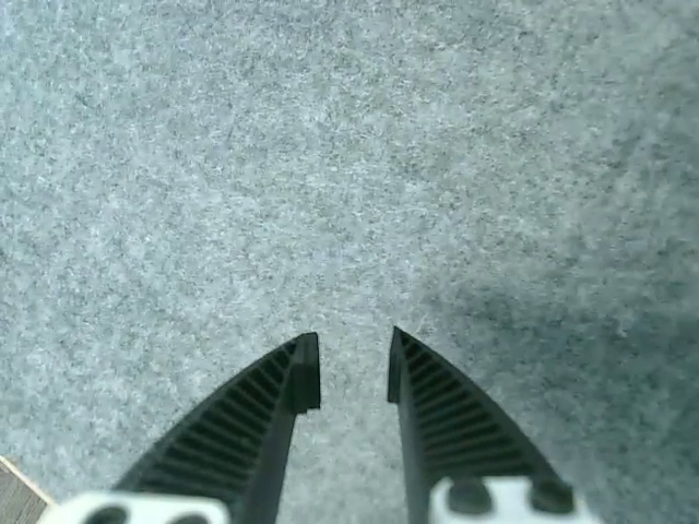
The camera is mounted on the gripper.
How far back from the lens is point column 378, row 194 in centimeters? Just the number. 18.8
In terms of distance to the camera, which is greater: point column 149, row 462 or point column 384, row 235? point column 384, row 235
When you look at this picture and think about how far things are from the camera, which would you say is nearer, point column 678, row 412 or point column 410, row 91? point column 678, row 412
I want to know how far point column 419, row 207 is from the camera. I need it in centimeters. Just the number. 18.4
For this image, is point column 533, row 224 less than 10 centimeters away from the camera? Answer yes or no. no
